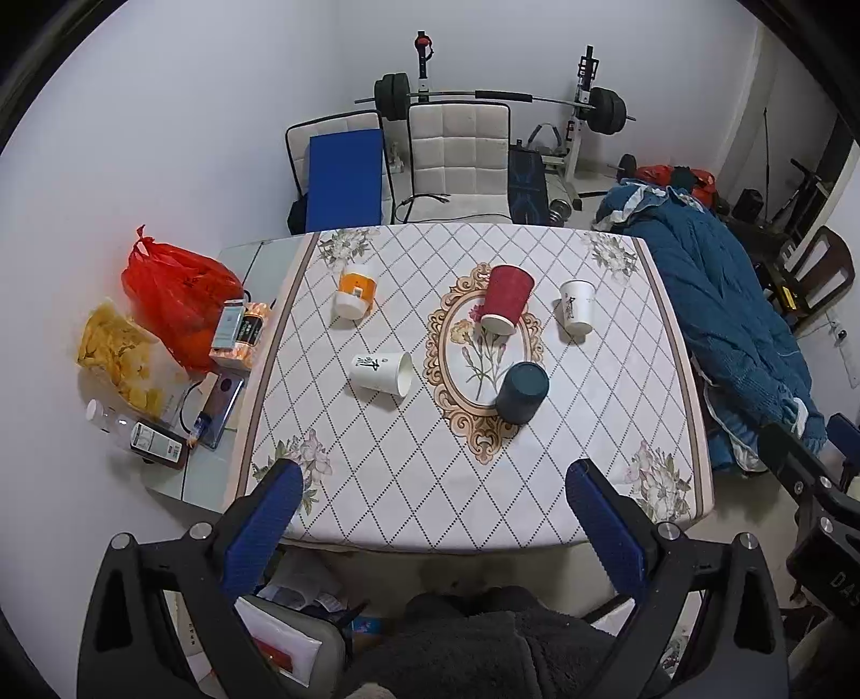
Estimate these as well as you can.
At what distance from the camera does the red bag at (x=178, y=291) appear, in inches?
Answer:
19.8 inches.
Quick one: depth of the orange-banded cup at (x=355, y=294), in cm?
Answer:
57.4 centimeters.
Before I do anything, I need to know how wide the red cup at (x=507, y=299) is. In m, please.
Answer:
0.071 meters.
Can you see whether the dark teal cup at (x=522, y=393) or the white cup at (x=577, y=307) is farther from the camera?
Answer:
The white cup.
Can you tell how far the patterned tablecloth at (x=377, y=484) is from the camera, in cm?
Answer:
48.0 centimeters.
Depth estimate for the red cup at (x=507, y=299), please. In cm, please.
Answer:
54.3 centimeters.
